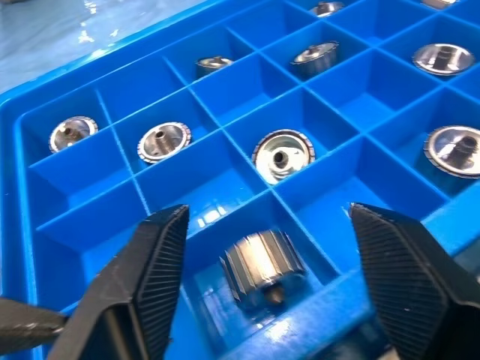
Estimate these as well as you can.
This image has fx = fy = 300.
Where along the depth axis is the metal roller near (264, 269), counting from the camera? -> ~12.7 centimeters
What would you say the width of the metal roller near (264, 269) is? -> ~3.4 centimeters
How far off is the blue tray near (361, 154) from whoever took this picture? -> ~15.9 centimeters
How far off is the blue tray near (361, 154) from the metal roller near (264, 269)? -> ~8.3 centimeters
